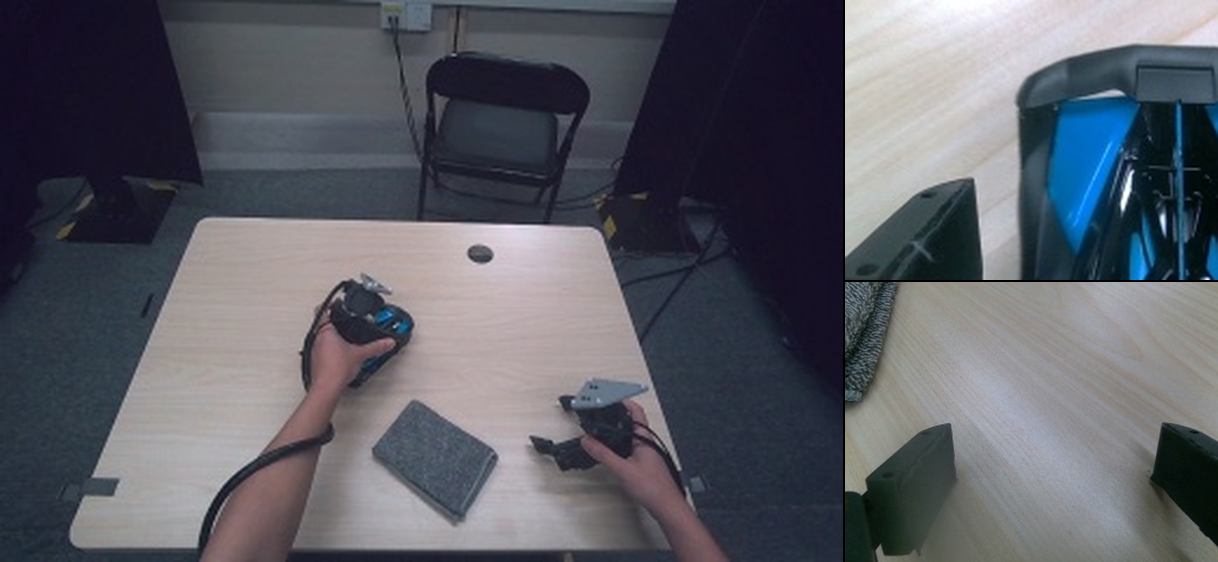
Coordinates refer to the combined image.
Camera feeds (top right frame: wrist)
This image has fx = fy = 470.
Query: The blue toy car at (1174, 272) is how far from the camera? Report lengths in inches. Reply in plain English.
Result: From the viewpoint of this photo, the blue toy car at (1174, 272) is 2.8 in away.
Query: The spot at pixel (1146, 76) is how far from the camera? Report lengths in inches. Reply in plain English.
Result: From the viewpoint of this photo, the spot at pixel (1146, 76) is 3.8 in away.
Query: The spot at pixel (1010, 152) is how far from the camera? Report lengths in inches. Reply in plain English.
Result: From the viewpoint of this photo, the spot at pixel (1010, 152) is 5.3 in away.
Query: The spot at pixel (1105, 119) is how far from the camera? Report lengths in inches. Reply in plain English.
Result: From the viewpoint of this photo, the spot at pixel (1105, 119) is 3.8 in away.
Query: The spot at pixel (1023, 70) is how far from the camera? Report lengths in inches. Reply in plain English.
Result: From the viewpoint of this photo, the spot at pixel (1023, 70) is 5.8 in away.
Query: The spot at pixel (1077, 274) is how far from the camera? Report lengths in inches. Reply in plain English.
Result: From the viewpoint of this photo, the spot at pixel (1077, 274) is 3.1 in away.
